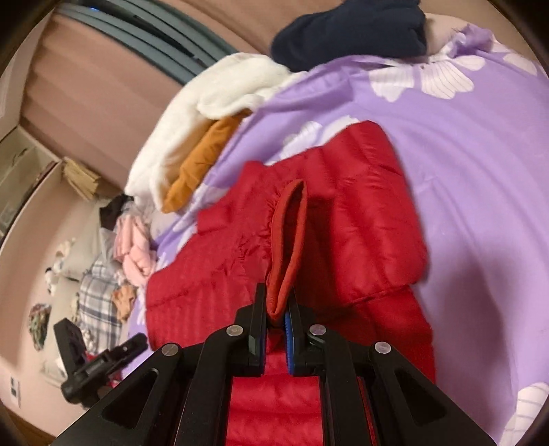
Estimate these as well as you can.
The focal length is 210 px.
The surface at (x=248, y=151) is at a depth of 0.38 m.
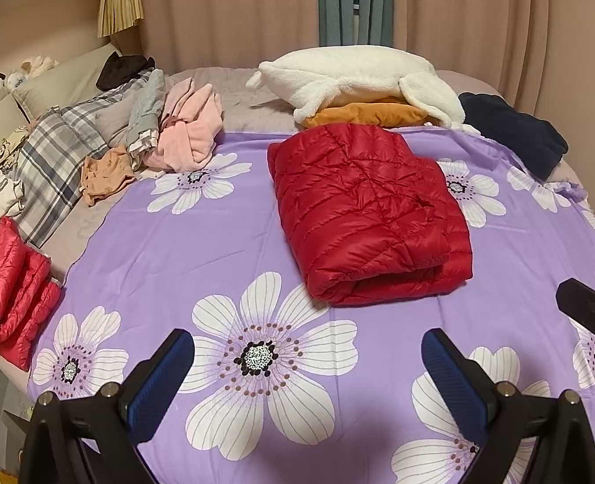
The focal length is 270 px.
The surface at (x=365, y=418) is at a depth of 0.24 m.
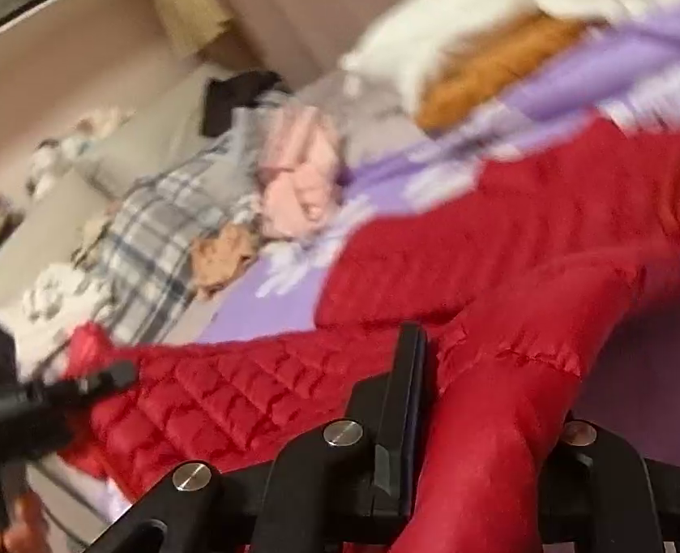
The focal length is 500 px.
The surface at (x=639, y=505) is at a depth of 0.06 m.
